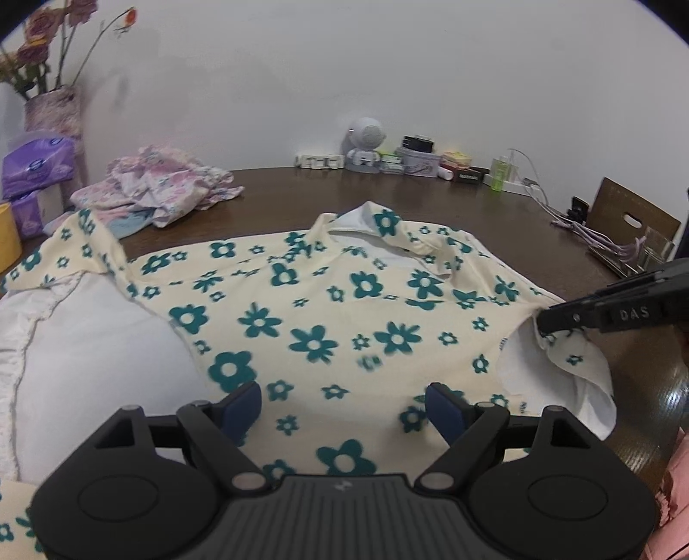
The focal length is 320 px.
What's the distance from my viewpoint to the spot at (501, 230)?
48.4 cm

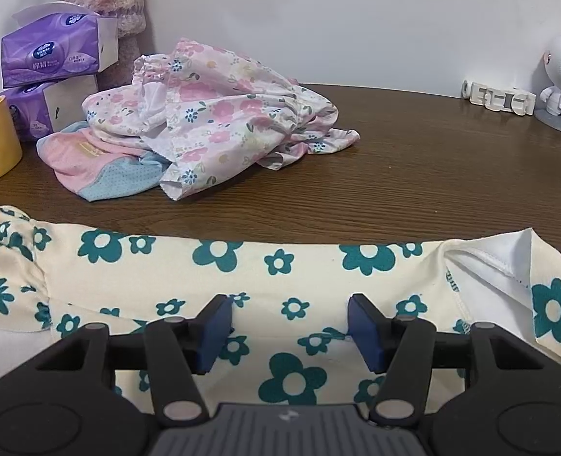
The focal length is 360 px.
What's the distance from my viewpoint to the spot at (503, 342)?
7.4 cm

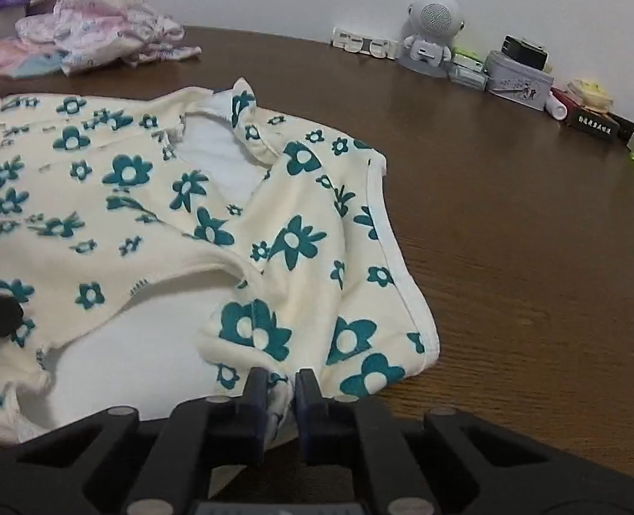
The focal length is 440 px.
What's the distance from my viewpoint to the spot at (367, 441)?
8.0 cm

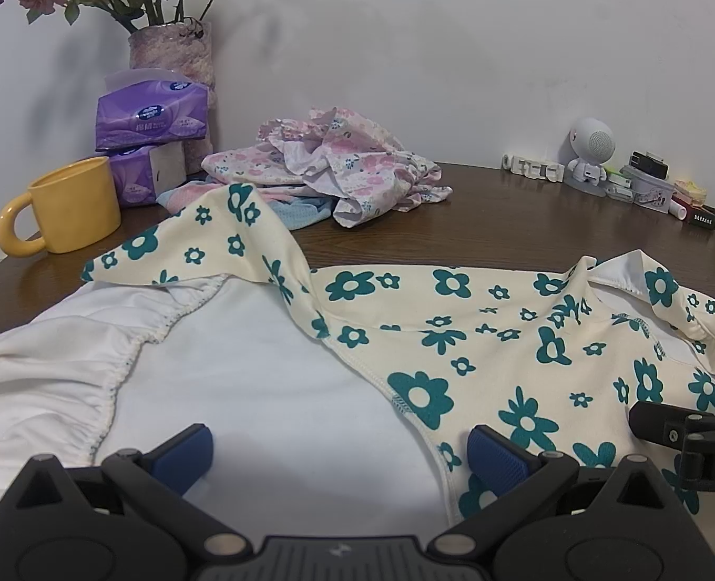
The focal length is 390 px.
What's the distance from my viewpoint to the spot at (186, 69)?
44.6 cm

